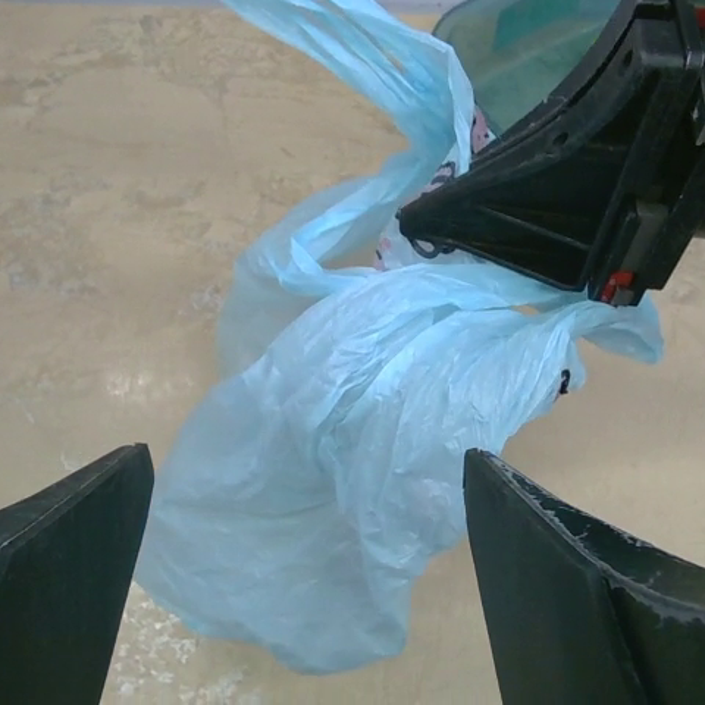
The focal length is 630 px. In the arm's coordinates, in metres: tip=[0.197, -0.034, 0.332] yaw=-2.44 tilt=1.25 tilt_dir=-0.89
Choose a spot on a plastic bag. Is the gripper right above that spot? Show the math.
Plastic bag: at (391, 367)
Spot straight below the gripper: (290, 542)
Gap right in the image ≈ 0.031 m
Gap up in the image ≈ 0.048 m
Image right, in the arm's axes = (cos(yaw), sin(yaw)) = (cos(-2.44), sin(-2.44)) = (-0.764, -0.645)
Image up, in the arm's axes = (-sin(yaw), cos(yaw)) = (0.645, -0.764)
Move = gap right × image right + gap up × image up = 0.031 × (-0.764, -0.645) + 0.048 × (0.645, -0.764) = (0.007, -0.057) m
Goal = tip + move = (0.197, -0.034) + (0.007, -0.057) = (0.204, -0.091) m
Distance to move = √(0.007² + (-0.057)²) = 0.057 m
Lined up (within 0.02 m)? 0.057 ≥ 0.02, so no
